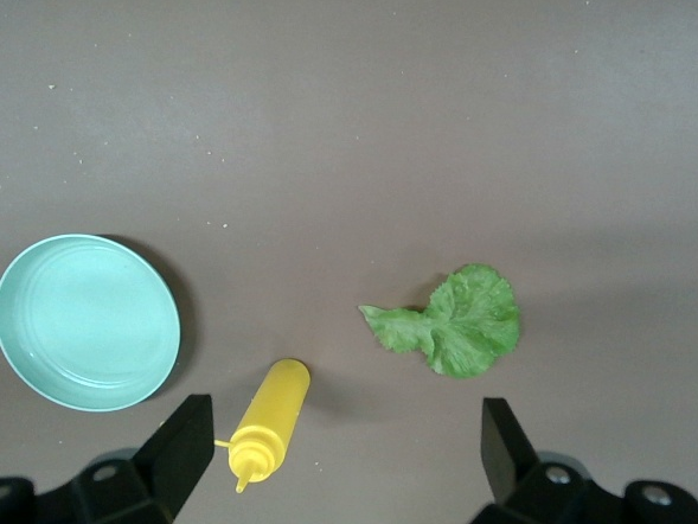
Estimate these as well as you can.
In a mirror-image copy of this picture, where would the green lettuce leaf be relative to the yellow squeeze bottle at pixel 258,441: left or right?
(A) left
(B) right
(A)

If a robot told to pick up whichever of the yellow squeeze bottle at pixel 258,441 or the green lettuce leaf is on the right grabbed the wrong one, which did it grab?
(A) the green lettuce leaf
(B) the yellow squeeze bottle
(B)

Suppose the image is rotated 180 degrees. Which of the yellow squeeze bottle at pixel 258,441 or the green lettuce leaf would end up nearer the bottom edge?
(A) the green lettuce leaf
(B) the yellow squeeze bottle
(A)

